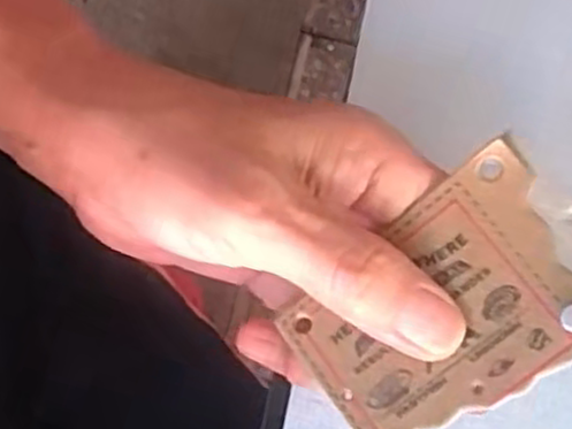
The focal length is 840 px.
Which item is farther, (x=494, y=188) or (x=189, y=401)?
(x=189, y=401)

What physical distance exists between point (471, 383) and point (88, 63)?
139 millimetres

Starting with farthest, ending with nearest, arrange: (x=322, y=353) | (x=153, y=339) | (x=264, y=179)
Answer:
1. (x=153, y=339)
2. (x=322, y=353)
3. (x=264, y=179)

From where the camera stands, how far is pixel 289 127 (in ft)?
0.732

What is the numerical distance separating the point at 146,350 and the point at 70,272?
5.8 centimetres

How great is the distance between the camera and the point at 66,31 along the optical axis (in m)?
0.251

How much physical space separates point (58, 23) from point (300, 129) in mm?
86

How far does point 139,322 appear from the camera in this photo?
0.426 metres

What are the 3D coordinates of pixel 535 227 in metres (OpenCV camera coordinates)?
(0.065, 0.003, 0.222)

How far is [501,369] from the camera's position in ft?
0.712

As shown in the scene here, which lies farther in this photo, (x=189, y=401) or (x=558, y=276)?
(x=189, y=401)

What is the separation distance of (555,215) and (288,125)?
0.074 meters

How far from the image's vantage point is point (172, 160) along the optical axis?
215 millimetres

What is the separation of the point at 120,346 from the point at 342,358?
0.724 ft

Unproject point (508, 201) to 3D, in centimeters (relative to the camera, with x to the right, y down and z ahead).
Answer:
(5.9, -0.3, 22.5)

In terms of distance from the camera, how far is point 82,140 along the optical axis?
0.227m

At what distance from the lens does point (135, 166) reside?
21.8 centimetres

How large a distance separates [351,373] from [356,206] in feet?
0.149

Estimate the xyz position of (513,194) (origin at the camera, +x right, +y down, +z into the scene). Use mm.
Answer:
(60, -5, 225)

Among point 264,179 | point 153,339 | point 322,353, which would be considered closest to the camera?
point 264,179

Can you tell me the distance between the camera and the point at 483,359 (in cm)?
21.9

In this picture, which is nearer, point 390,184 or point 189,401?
point 390,184

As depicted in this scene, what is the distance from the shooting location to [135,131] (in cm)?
21.9
